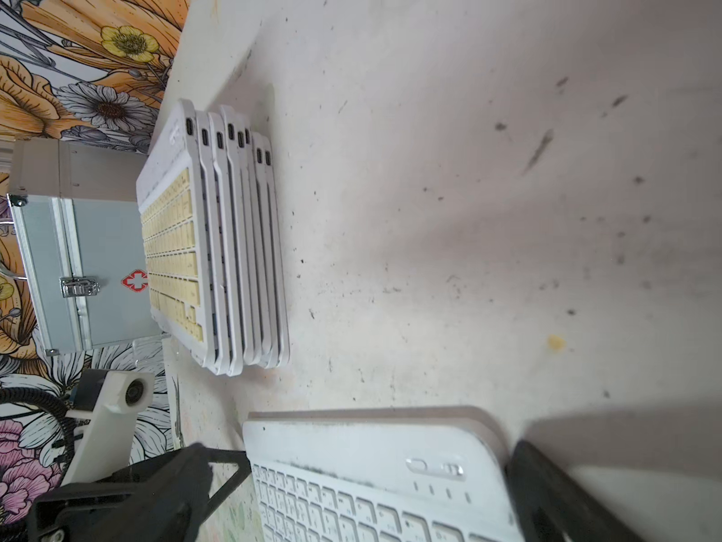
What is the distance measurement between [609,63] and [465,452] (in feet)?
0.382

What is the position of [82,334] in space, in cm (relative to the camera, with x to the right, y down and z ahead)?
(-42.1, 9.0, 45.0)

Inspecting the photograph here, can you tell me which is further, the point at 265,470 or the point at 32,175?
the point at 32,175

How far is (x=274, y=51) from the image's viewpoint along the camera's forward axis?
7.59 inches

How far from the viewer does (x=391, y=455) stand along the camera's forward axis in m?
0.136

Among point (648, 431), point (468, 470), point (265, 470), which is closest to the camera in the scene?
point (648, 431)

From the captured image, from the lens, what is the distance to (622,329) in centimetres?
7.7

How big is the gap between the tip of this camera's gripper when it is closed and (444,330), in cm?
5.1

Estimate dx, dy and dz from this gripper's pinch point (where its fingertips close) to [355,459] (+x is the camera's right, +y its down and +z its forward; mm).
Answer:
(-3, 38, 63)

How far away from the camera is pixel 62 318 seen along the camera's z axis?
41.9 centimetres

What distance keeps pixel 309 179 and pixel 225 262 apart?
0.223 ft

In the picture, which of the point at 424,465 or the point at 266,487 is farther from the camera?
the point at 266,487

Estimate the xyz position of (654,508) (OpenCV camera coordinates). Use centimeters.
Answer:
(7.3, 5.5, 7.4)

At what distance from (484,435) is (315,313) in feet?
0.354

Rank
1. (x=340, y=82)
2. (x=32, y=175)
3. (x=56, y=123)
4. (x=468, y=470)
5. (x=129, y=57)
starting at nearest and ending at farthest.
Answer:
(x=468, y=470), (x=340, y=82), (x=32, y=175), (x=129, y=57), (x=56, y=123)

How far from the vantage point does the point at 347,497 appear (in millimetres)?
163

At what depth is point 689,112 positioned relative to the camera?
67 mm

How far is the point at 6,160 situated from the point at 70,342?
36.1cm

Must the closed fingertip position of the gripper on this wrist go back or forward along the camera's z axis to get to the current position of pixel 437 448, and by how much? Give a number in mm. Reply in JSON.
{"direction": "forward", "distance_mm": 25}

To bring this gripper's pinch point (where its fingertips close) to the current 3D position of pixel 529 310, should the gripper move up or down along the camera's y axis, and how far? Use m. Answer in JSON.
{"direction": "up", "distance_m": 0.043}

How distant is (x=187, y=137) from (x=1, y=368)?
0.682m

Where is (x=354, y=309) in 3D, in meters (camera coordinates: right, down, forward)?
(-0.004, 0.019, 0.154)

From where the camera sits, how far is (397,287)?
0.131 meters

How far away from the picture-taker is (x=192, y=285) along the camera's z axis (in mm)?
191

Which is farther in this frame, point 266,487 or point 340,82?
point 266,487

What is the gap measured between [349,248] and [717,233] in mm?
120

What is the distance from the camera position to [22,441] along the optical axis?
0.527 metres
